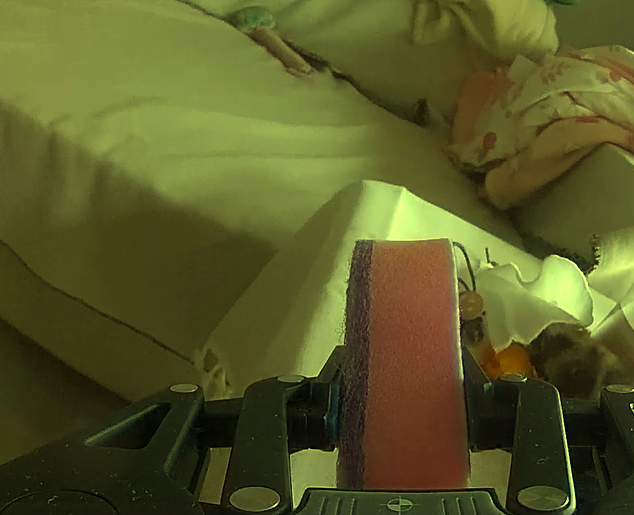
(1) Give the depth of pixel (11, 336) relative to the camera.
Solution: 25.7 inches
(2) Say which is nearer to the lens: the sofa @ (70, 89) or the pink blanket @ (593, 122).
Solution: the sofa
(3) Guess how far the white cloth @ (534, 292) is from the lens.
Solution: 10.5 inches
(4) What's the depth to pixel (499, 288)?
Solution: 11.0 inches
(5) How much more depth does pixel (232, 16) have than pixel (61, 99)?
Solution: 17.7 inches
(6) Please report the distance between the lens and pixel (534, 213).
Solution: 26.6 inches
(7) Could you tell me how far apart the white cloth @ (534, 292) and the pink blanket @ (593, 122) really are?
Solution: 18.9 inches
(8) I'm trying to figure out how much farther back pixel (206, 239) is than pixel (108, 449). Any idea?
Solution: 15.3 inches
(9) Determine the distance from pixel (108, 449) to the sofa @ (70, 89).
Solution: 20.7 inches
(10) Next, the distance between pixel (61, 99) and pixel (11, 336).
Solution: 15.6 inches
